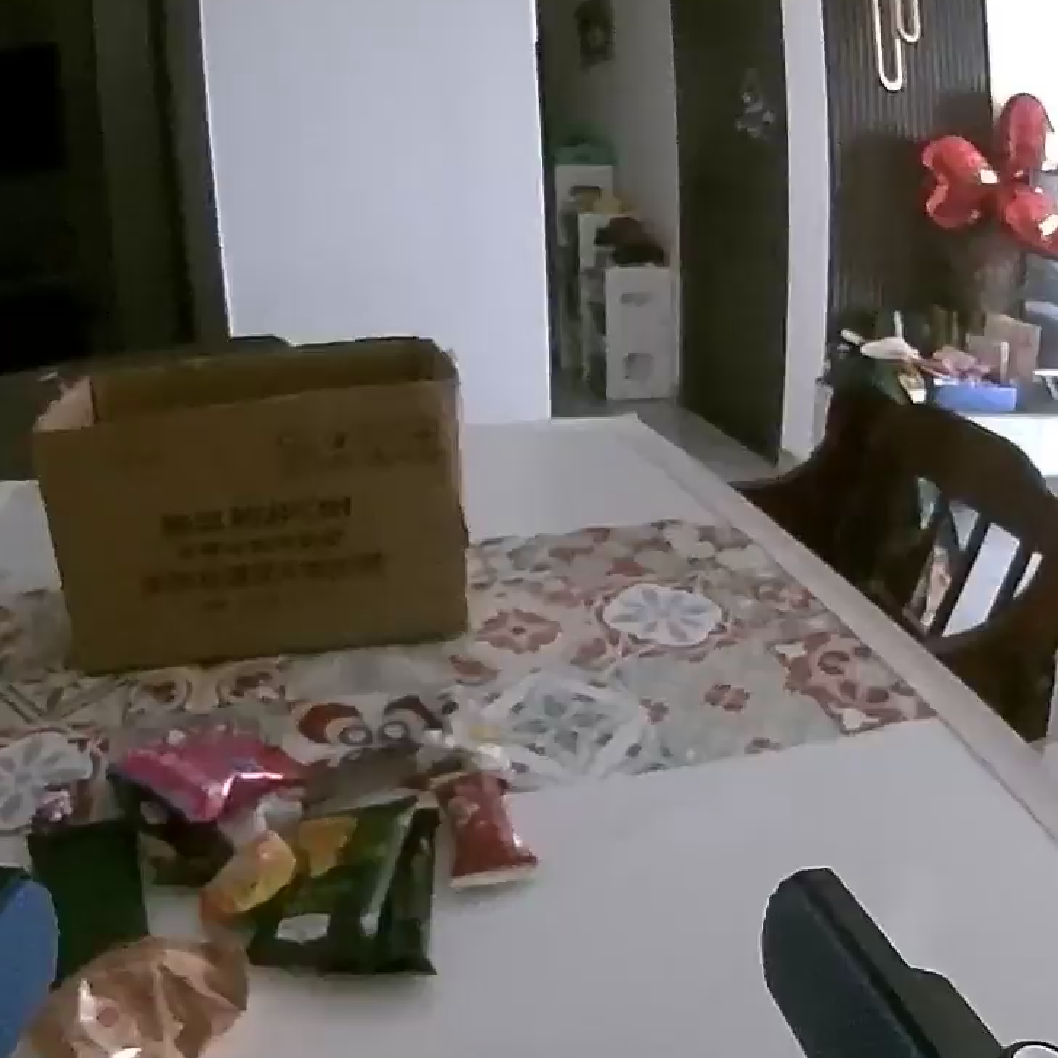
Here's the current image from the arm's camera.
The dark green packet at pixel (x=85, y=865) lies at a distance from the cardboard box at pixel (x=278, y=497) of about 0.22 meters.
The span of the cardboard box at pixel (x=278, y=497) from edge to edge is 0.23 meters.
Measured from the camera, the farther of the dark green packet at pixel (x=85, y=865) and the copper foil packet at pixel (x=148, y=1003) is the dark green packet.
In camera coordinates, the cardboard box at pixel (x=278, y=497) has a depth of 0.47 meters.
